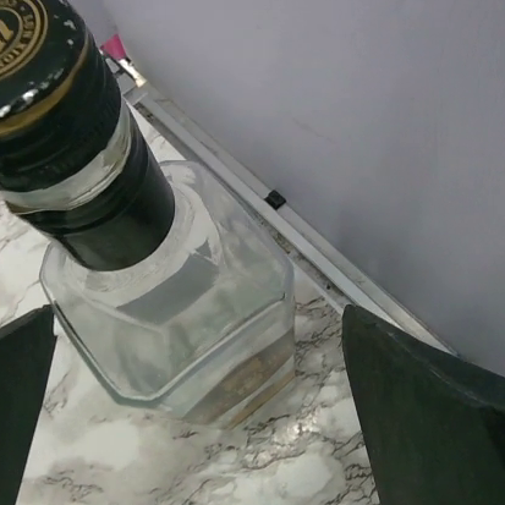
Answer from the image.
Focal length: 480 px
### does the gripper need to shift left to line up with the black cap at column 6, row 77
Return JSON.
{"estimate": true}

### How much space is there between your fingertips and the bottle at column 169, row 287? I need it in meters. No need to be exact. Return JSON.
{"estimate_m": 0.03}

